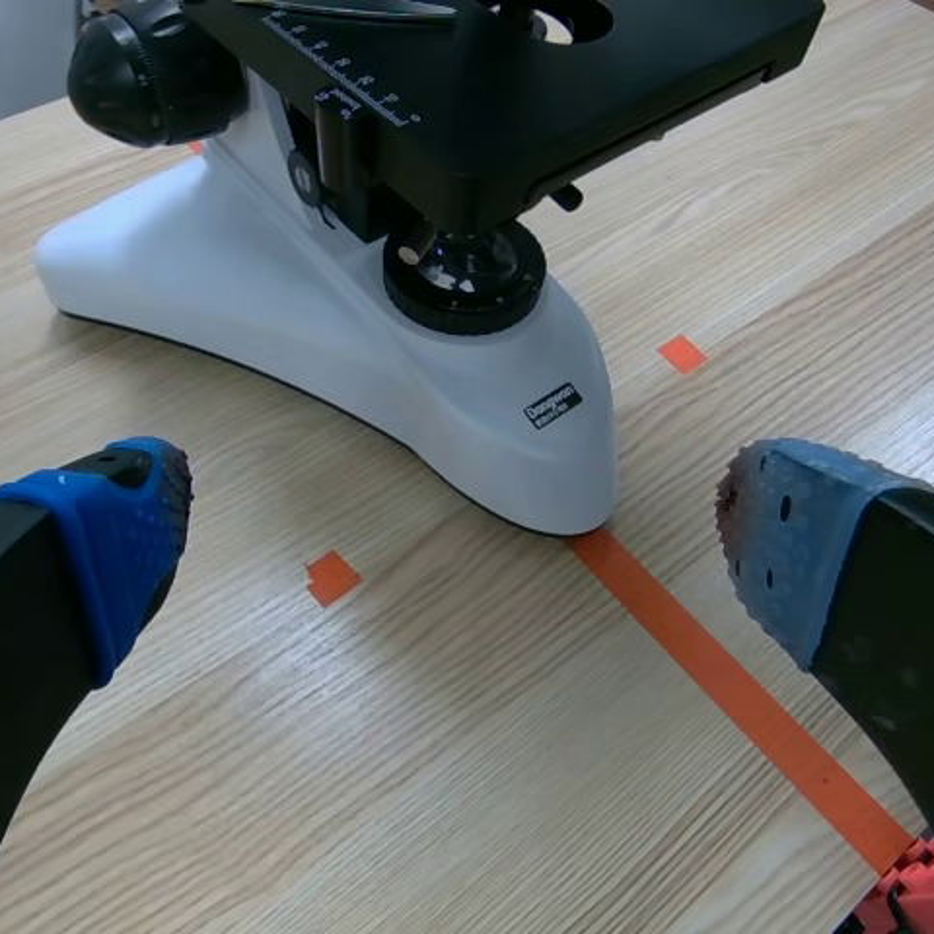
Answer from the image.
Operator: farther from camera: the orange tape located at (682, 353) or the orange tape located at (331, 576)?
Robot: orange tape located at (682, 353)
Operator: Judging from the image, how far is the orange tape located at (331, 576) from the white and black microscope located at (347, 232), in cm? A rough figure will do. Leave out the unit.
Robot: 14
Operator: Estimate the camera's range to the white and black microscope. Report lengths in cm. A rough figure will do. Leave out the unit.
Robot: 31
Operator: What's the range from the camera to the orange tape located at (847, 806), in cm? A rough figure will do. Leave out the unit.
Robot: 28
